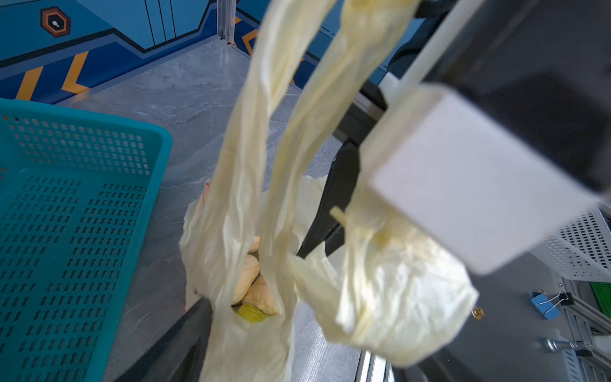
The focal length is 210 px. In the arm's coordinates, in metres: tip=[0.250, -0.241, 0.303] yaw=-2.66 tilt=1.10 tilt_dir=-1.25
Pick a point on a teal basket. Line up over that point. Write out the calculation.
Teal basket: at (83, 162)
Where the gripper would land: (243, 335)
Error right in the image ≈ -0.293 m
Error up in the image ≈ 0.222 m
Image right, in the arm's axes = (cos(yaw), sin(yaw)) = (cos(-2.66), sin(-2.66)) = (-0.886, -0.463)
Image up, in the arm's axes = (-sin(yaw), cos(yaw)) = (0.463, -0.886)
Move = error right × image right + error up × image up = -0.293 × (-0.886, -0.463) + 0.222 × (0.463, -0.886) = (0.362, -0.061) m
New position = tip + move = (0.250, -0.241) + (0.362, -0.061) = (0.612, -0.302) m
Distance to move = √(0.362² + (-0.061)²) = 0.367 m
Lined up before moving (within 0.02 m)? 0.367 ≥ 0.02, so no
